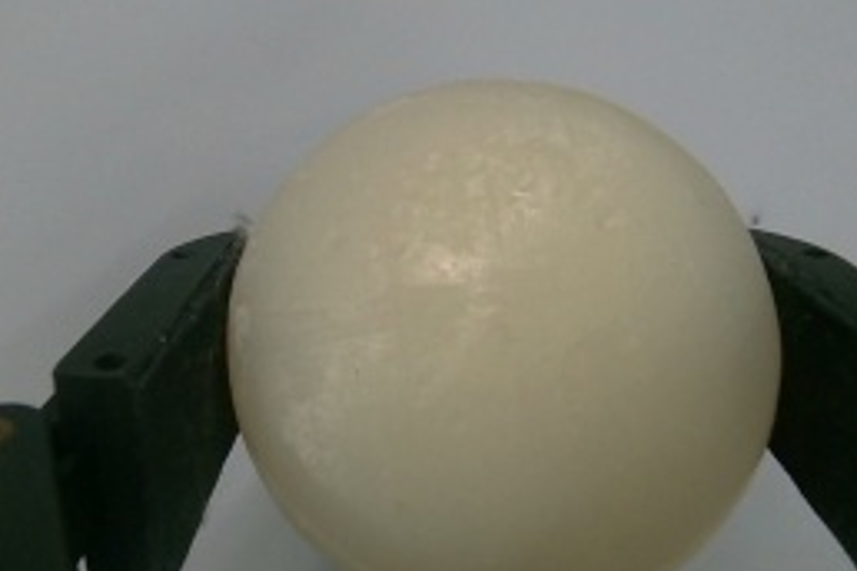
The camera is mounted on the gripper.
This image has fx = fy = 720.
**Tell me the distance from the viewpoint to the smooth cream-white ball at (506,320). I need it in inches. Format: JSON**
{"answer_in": 2.9}

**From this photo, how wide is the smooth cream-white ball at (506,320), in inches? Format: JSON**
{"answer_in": 2.4}

